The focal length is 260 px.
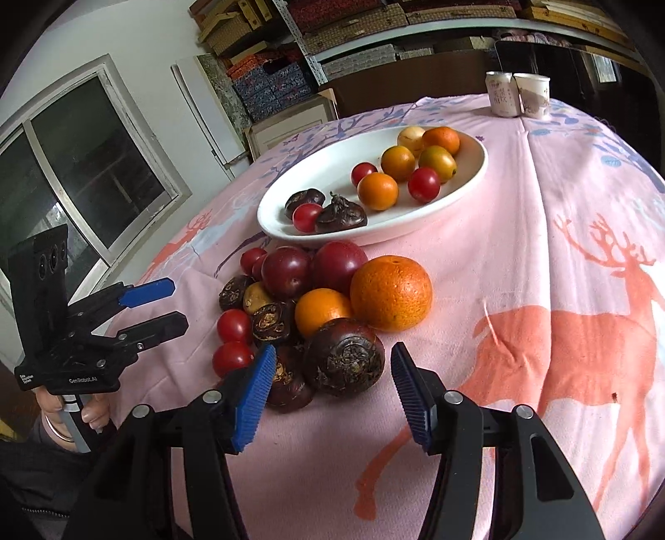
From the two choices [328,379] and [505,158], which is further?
[505,158]

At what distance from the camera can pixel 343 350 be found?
114 millimetres

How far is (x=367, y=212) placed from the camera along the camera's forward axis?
9.15 inches

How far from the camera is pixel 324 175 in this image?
1.094ft

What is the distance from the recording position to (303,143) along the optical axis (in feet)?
1.945

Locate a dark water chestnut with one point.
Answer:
[344,356]

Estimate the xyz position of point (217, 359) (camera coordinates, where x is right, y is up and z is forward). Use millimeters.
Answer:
(-79, -51, 155)

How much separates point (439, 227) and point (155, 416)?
8.57 inches

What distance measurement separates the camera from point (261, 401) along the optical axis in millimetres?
91

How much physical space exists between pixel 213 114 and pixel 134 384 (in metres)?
1.645

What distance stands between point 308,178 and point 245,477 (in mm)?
339

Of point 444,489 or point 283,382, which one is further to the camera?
point 283,382

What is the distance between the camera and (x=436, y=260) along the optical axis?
173mm

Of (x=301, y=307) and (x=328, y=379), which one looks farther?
(x=301, y=307)

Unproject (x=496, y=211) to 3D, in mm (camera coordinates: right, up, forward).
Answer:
(136, 60, 178)

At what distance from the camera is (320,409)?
128mm

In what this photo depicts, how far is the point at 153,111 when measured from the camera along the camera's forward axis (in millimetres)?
907

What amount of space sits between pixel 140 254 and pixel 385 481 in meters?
1.363
